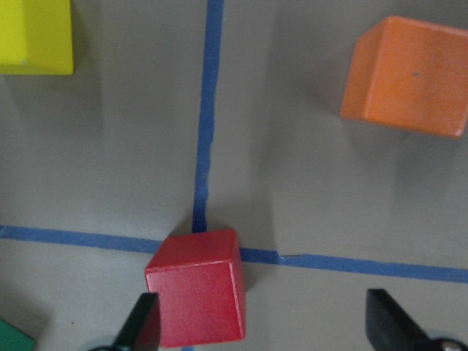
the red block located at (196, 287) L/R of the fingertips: left
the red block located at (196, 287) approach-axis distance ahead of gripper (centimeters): 2.4
